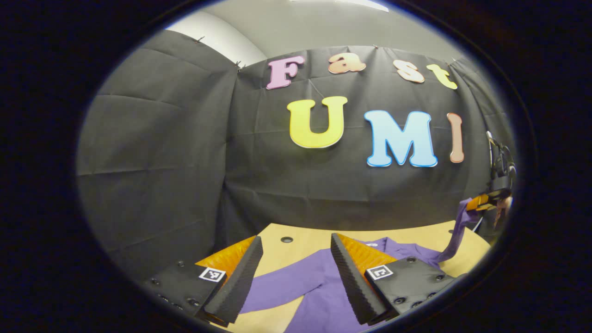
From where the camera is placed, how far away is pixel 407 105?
585 mm

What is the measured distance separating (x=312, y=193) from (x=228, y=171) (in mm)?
673

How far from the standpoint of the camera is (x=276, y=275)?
1.196 feet

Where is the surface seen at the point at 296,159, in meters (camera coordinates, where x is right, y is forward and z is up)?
(0.006, 0.847, 0.065)

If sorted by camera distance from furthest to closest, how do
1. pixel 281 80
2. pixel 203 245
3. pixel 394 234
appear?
1. pixel 281 80
2. pixel 203 245
3. pixel 394 234

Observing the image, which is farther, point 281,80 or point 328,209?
point 281,80

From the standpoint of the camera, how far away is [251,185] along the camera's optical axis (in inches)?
37.60

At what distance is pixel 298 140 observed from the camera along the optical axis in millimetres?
857

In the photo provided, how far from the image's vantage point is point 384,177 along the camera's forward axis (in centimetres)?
64.3

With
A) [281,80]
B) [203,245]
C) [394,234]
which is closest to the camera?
[394,234]

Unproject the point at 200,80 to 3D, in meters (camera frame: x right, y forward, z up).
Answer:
(-0.756, 0.782, 0.799)

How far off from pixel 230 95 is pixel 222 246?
4.965 feet

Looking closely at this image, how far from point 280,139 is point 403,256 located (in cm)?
94.6

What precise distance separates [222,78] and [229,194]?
3.940 feet

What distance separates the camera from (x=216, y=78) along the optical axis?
938 millimetres

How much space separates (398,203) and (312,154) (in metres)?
0.564

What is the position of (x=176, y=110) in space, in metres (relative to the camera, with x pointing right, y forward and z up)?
(-0.777, 0.652, 0.433)

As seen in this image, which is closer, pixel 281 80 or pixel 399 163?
pixel 399 163

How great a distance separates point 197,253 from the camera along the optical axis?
2.240ft

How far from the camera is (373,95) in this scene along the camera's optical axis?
0.670m

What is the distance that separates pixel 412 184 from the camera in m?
0.577

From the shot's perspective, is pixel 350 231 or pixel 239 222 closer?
pixel 350 231

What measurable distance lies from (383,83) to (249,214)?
1.324m
